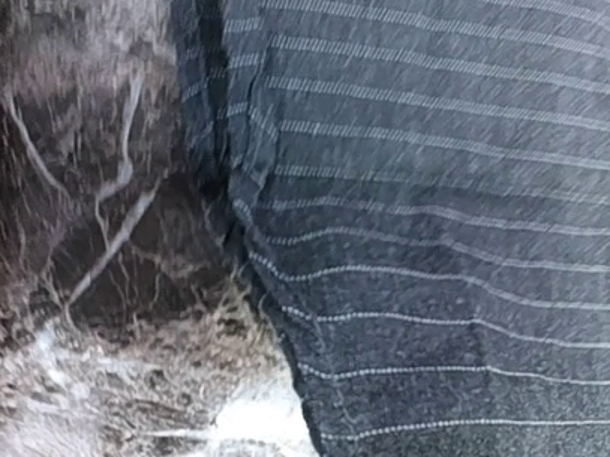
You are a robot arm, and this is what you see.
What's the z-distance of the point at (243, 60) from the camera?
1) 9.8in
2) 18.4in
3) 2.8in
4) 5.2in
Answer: 4) 5.2in
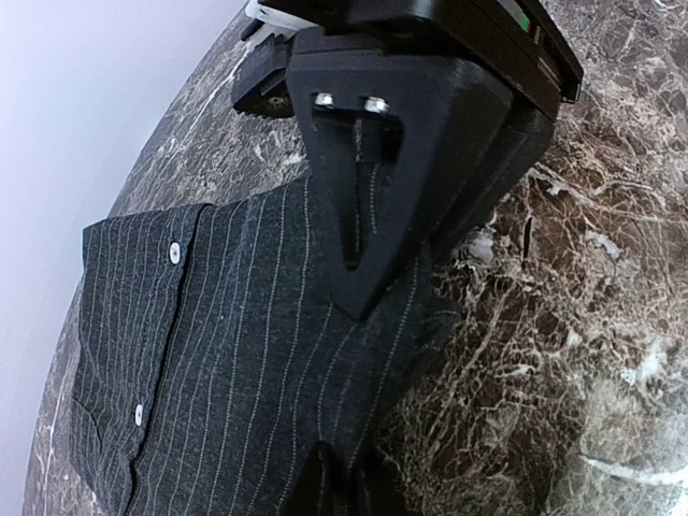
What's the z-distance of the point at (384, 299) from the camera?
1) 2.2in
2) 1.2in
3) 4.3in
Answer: 3) 4.3in
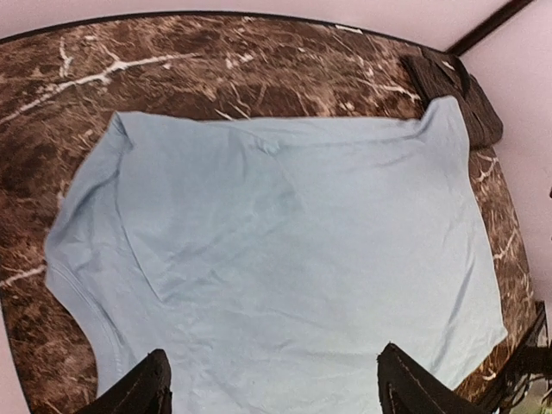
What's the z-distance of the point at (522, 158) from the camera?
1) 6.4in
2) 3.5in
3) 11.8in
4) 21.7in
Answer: 4) 21.7in
